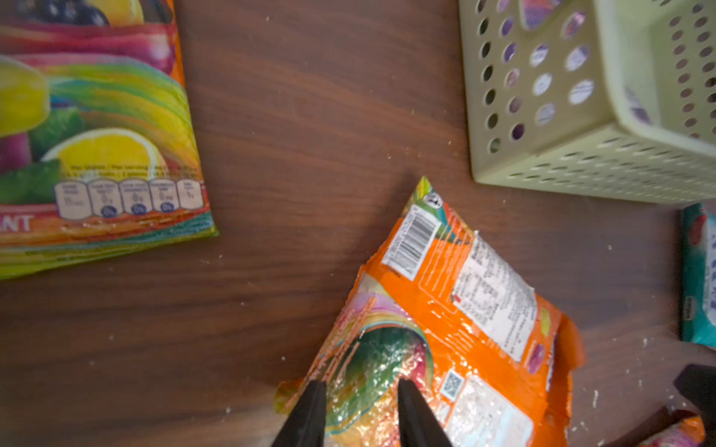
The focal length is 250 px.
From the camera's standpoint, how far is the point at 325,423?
0.097 m

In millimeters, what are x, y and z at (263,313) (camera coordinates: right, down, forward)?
(-46, 34, 122)

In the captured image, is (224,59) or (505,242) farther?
(505,242)

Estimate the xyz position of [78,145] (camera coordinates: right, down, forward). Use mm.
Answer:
(-100, -31, 90)

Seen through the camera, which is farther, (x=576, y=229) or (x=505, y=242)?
(x=576, y=229)

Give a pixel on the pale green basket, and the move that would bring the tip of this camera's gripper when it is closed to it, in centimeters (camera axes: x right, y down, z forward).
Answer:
(543, 166), offset (10.7, -8.9, 4.9)

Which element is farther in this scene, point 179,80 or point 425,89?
point 425,89

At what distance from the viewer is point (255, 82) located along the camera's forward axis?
13.2cm

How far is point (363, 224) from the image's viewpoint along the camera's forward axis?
0.480 feet

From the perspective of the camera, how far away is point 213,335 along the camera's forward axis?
0.113m

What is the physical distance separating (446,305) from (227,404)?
115 millimetres

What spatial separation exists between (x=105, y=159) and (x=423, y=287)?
143mm

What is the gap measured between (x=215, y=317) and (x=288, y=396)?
0.156 feet

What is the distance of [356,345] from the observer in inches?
4.53

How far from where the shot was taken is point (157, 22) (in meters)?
0.104

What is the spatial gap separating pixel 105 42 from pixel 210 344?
0.120 metres

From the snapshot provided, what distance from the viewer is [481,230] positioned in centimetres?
17.8

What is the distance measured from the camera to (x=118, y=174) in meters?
0.094
